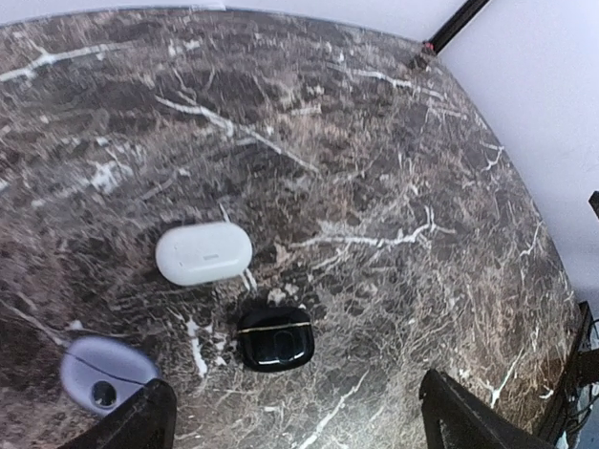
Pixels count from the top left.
(1) Can you estimate how far the spot at pixel column 21, row 300 is from the spot at pixel column 444, row 404 in inches? Format: JSON
Solution: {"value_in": 9.3}
(2) Tell me how far it is between the spot at pixel column 156, row 161 and the spot at pixel column 214, row 132. Give it in inches. Format: JSON
Solution: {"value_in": 2.5}
(3) Is the spot at pixel column 444, row 404 out past 5 in from the camera? Format: JSON
Solution: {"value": false}
(4) From this vantage point, how far off is the spot at pixel column 21, row 300 in inches? Format: JSON
Solution: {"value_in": 6.1}
